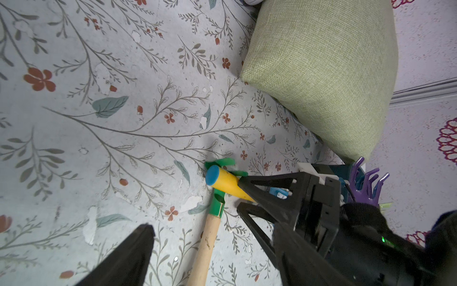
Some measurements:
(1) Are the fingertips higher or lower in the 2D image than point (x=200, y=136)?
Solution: lower
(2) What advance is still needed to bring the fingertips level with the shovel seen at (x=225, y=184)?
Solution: approx. 9.4 centimetres
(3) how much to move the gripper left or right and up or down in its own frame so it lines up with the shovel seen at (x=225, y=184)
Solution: 1.0 centimetres to the right; 4.7 centimetres down
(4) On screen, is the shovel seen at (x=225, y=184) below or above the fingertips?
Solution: above
